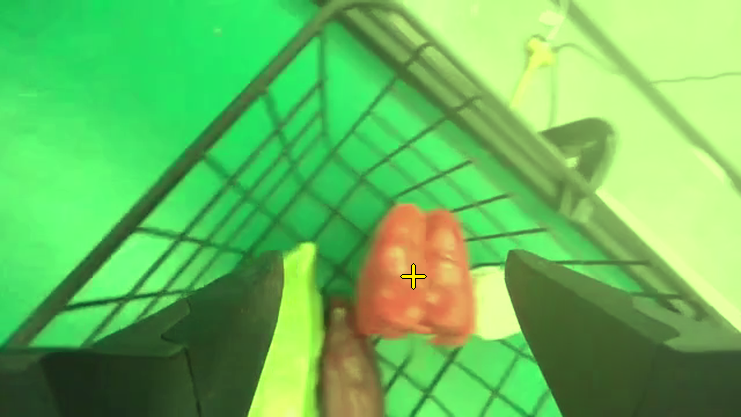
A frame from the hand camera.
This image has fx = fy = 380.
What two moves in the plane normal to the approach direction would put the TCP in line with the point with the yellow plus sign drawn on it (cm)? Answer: 1.3 centimetres to the right, then 5.0 centimetres down
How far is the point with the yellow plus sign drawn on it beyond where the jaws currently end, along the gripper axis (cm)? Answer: 7.9 centimetres
